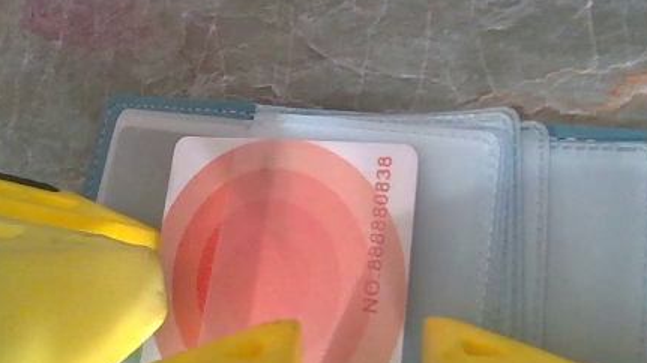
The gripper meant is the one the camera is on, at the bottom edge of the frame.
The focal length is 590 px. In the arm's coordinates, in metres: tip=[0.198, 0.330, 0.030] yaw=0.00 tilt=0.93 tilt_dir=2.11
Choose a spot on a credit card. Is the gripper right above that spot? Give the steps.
Credit card: pixel (284, 228)
Going straight down, the gripper lands at: (386, 345)
Offset right in the picture ≈ -0.019 m
Offset up in the picture ≈ 0.021 m
Picture right, in the arm's axes = (cos(yaw), sin(yaw)) = (cos(0.00), sin(0.00)) = (1.000, 0.000)
Picture up, in the arm's axes = (-sin(yaw), cos(yaw)) = (0.000, 1.000)
Move = offset right × picture right + offset up × picture up = -0.019 × (1.000, 0.000) + 0.021 × (0.000, 1.000) = (-0.019, 0.021) m
New position = tip + move = (0.198, 0.330) + (-0.019, 0.021) = (0.179, 0.351) m
Distance to move = √((-0.019)² + 0.021²) = 0.028 m
Lined up (within 0.02 m)? 0.028 ≥ 0.02, so no
